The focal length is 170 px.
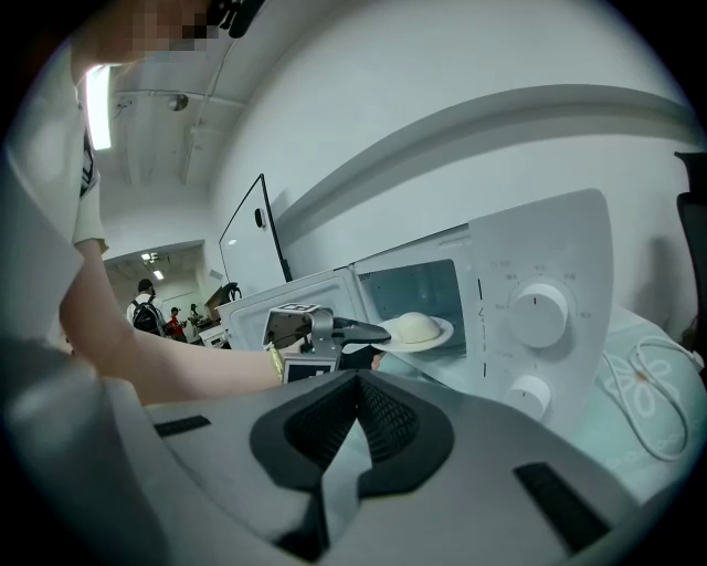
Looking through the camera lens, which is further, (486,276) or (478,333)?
(478,333)

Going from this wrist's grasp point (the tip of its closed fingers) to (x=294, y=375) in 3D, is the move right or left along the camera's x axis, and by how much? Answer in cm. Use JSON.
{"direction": "left", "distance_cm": 5.3}

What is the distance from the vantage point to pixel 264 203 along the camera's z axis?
0.890m

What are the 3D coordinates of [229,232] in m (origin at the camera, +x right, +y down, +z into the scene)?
(-1.193, -0.491, 1.332)

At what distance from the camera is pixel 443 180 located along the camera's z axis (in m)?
0.624

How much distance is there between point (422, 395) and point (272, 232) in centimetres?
104.6

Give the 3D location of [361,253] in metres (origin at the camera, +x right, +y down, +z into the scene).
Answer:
(0.039, -0.178, 0.958)

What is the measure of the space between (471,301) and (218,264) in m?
3.110

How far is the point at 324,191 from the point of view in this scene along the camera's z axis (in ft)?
3.058

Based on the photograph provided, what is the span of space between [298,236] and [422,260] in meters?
1.186

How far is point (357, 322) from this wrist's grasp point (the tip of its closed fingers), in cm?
15.2

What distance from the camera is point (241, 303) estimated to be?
1.173ft

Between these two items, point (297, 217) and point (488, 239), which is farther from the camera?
point (297, 217)

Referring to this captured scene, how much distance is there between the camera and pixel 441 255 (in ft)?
0.611

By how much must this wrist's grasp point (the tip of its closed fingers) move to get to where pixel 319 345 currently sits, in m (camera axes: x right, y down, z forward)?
(-0.034, 0.018, 0.080)

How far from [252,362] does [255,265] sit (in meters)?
1.154

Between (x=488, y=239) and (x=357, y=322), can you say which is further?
(x=357, y=322)

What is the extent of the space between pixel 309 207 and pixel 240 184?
3.468ft

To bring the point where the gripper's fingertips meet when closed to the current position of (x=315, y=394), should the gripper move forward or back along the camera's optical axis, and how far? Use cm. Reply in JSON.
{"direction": "back", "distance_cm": 3.3}

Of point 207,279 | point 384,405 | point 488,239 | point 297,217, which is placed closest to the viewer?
point 384,405

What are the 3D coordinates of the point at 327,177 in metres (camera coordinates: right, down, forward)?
(-0.145, -0.564, 0.788)

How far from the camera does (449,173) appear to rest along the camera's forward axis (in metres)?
0.600

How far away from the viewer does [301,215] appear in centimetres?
114.1

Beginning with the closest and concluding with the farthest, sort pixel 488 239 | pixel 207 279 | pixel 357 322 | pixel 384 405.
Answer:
pixel 384 405 → pixel 488 239 → pixel 357 322 → pixel 207 279

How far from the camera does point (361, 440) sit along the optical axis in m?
0.201

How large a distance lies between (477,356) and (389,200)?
806 millimetres

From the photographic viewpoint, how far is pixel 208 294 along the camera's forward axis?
3441 millimetres
